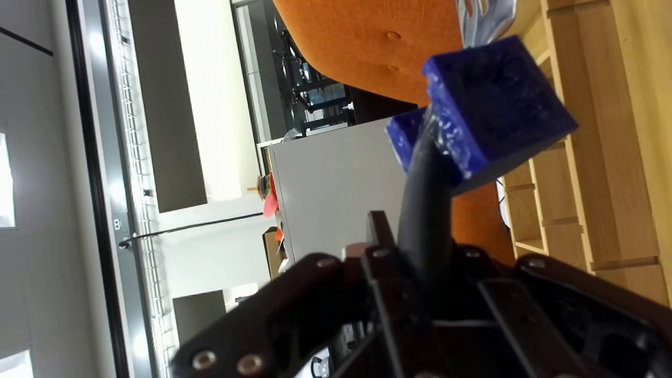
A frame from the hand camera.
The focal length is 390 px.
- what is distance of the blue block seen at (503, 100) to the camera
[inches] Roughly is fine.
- roughly 5 inches
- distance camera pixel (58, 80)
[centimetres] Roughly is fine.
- roughly 242 centimetres
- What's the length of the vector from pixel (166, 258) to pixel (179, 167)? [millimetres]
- roughly 806 millimetres
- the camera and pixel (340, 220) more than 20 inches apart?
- yes
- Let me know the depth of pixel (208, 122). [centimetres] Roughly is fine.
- roughly 340 centimetres
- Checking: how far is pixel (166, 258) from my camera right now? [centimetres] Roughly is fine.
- roughly 231 centimetres
